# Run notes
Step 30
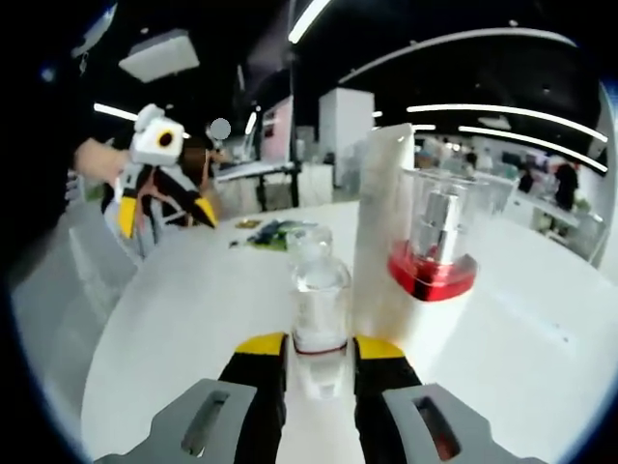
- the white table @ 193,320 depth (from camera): 0.7 feet
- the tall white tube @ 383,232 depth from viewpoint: 0.4 feet
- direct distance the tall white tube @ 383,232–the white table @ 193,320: 0.8 feet
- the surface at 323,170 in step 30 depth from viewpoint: 6.9 feet
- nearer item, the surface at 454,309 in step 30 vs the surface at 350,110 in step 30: the surface at 454,309 in step 30
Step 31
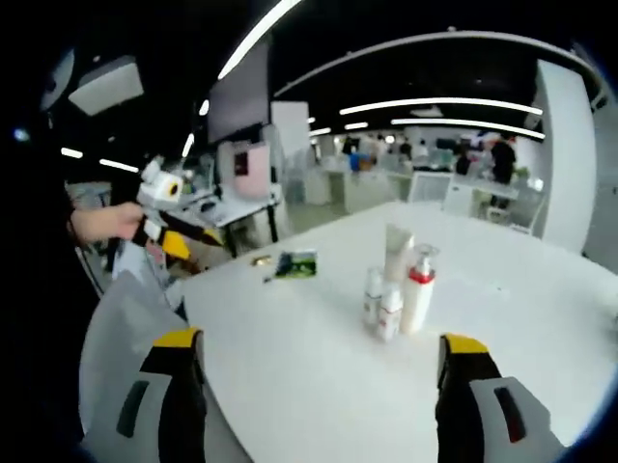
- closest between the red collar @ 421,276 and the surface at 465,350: the surface at 465,350
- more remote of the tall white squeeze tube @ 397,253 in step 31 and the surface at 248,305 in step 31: the surface at 248,305 in step 31
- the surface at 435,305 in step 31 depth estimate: 1.2 feet
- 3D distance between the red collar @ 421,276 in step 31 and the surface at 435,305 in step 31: 0.5 feet
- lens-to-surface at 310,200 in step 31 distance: 13.6 feet
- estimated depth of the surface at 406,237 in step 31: 1.0 feet
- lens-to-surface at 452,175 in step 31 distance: 5.1 feet
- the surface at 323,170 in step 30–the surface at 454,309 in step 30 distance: 7.1 feet
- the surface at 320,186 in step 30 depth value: 7.0 feet
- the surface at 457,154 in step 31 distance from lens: 12.0 feet
